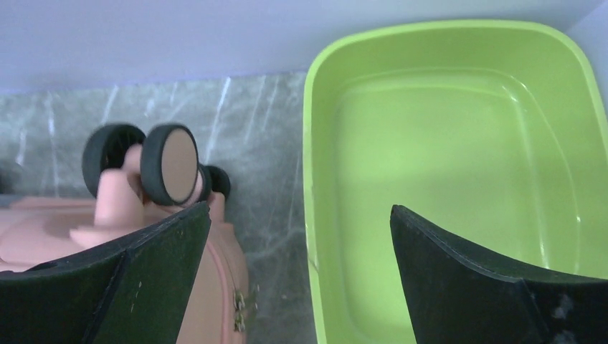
<question>How much does the wrist need to advance for the fingertips to be even with the suitcase wheel @ (168, 165), in metres?</question>
<answer>0.045 m</answer>
<question>Which side of the fingers is the suitcase wheel @ (168, 165) on, and how far over, in metres?</question>
<answer>0.082 m left</answer>
<question>Would the hand remain short of the lime green tray @ (444, 179) following a 0.2 m forward move along its axis? (yes/no)</question>
<answer>No</answer>
<question>Estimate how far the lime green tray @ (444, 179) sits to the left or right of the gripper tips. In metres, please.</question>
<answer>0.163 m right</answer>
